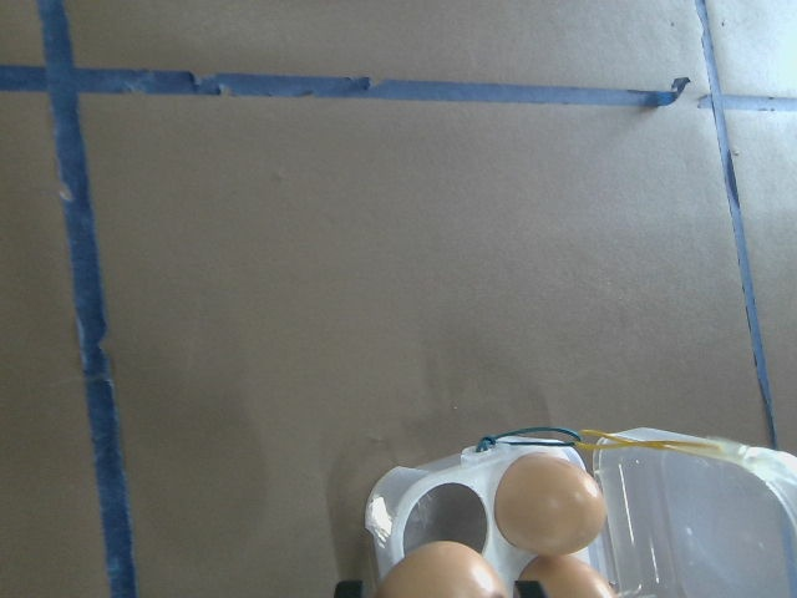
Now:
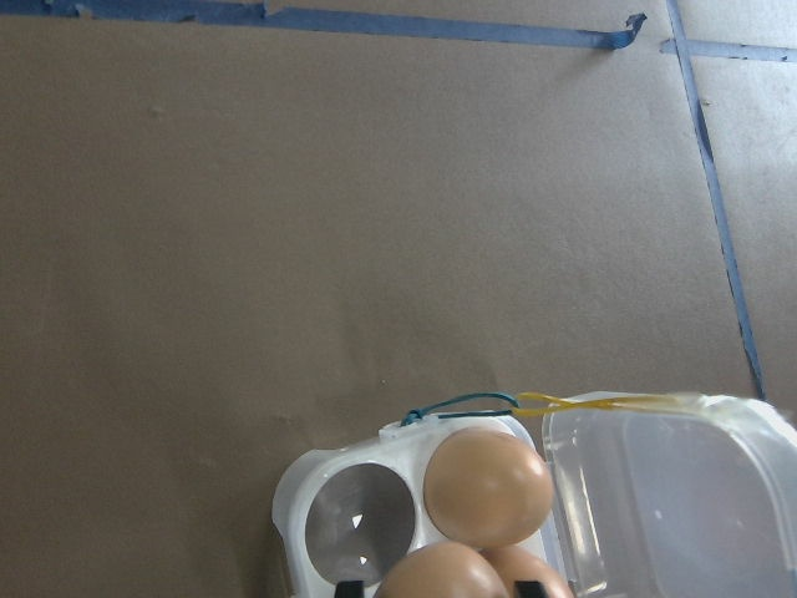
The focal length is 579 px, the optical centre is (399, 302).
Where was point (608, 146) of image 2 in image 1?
[649, 196]
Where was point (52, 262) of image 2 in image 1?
[200, 308]
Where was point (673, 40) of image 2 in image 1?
[709, 96]
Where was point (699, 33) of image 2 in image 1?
[733, 87]
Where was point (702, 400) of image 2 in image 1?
[742, 451]
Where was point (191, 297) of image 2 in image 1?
[306, 336]
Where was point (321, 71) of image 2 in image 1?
[412, 136]
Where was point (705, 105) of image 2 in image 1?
[735, 155]
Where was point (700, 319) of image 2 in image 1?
[720, 351]
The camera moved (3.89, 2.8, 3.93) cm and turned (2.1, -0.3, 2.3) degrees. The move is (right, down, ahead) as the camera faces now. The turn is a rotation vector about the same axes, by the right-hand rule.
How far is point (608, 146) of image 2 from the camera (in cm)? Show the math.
Same point in image 1: (649, 196)
Lens distortion: small
With the camera's turn undone = (649, 196) rotated by (-2.1, 0.3, -2.3) degrees = (647, 208)
Parallax in y = 208 − 146 = 62 px
Pixels from centre = 208 − 302 = -94 px
Depth = (focal length × move down − pixels from centre × move ahead) ÷ parallax = (579 × 2.8 − (-94) × 3.93) ÷ 62 = (1621.2 − (-369.42)) ÷ 62 = 1990.62 ÷ 62 = 32.1 cm
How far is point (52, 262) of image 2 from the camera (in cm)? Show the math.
Same point in image 1: (200, 308)
Lens distortion: small
With the camera's turn undone = (200, 308) rotated by (-2.1, 0.3, -2.3) degrees = (204, 337)
Parallax in x = 204 − 52 = 152 px
Pixels from centre = 204 − 399 = -195 px
Depth = (focal length × move right − pixels from centre × move ahead) ÷ parallax = (579 × 3.89 − (-195) × 3.93) ÷ 152 = (2252.31 − (-766.35)) ÷ 152 = 3018.66 ÷ 152 = 19.9 cm
